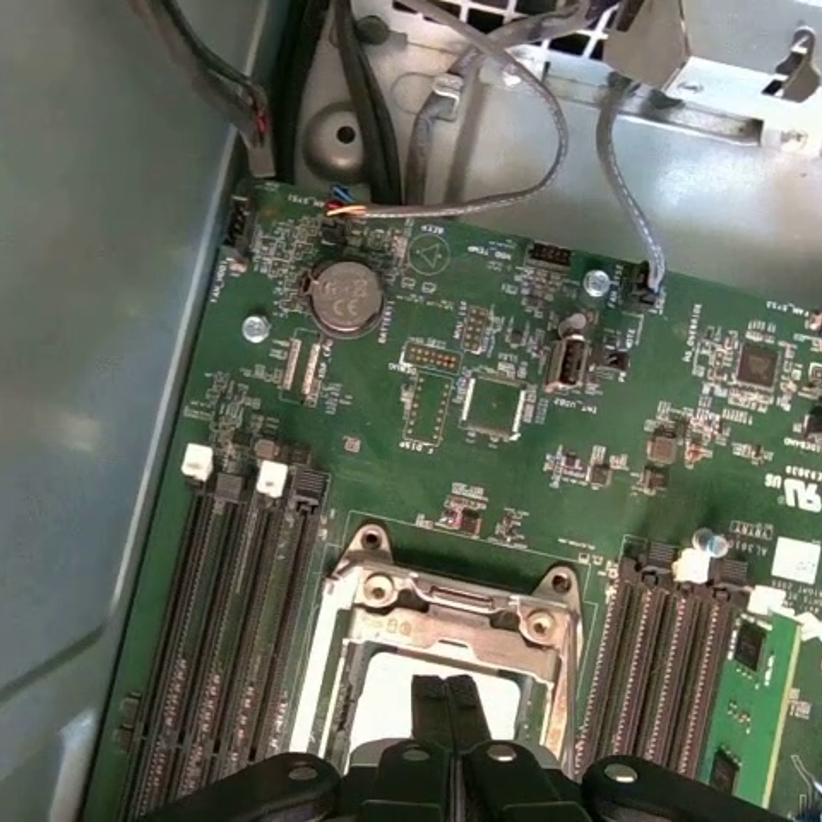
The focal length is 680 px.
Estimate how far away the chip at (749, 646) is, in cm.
17.4
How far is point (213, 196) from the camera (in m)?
0.193
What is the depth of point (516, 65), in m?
0.177
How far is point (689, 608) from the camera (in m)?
0.190
